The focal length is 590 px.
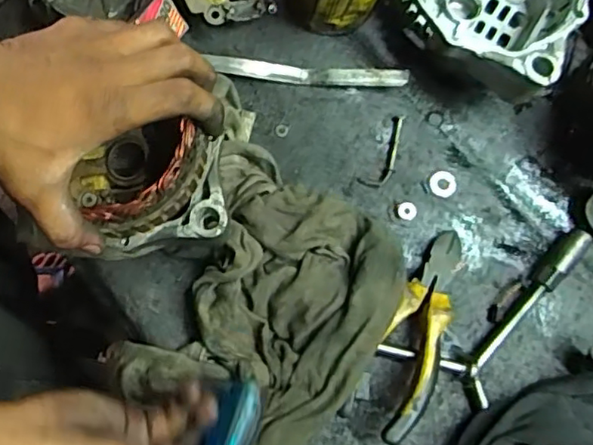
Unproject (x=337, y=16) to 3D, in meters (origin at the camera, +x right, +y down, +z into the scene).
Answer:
(0.029, -0.160, 0.462)

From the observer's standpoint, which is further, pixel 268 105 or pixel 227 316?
pixel 268 105

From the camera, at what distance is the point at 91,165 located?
403 mm

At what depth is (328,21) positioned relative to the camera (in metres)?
0.47

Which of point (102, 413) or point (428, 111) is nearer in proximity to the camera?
point (102, 413)

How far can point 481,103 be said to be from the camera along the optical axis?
19.68 inches

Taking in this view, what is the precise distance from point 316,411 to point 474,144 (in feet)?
0.79

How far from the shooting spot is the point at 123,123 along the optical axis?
317 millimetres

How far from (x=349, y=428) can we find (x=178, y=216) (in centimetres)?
20.1

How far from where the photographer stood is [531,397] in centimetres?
44.2

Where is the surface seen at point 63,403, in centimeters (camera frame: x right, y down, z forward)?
(-13.2, 10.2, 31.9)

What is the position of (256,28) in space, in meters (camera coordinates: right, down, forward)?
(-0.035, -0.162, 0.484)

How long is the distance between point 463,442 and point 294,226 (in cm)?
18.6

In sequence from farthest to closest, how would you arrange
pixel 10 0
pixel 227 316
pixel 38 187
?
pixel 10 0, pixel 227 316, pixel 38 187

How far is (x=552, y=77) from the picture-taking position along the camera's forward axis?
1.384 feet

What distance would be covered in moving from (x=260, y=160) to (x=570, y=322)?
258mm

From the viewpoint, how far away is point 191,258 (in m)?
0.44

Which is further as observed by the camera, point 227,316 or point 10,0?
point 10,0

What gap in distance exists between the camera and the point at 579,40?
1.709 ft

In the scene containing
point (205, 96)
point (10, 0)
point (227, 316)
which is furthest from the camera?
point (10, 0)

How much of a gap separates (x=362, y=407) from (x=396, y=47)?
283 millimetres

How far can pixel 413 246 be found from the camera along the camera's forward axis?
18.75 inches

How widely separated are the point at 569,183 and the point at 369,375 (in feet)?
0.71
